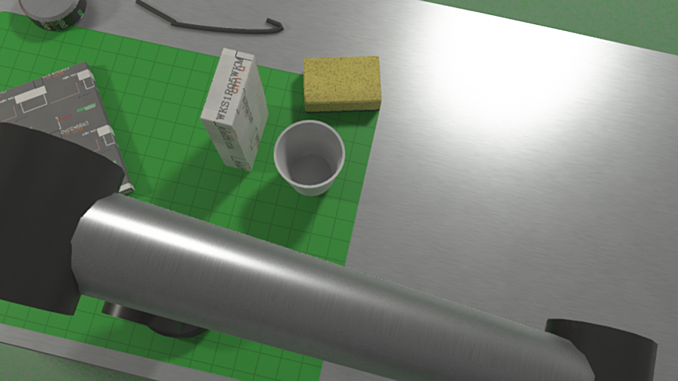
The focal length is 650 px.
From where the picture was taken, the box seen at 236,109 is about 0.707 meters away.
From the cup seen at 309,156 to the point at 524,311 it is 0.344 meters.
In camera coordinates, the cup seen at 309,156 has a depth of 0.873 meters.
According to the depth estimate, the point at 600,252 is 0.849 meters from the camera.
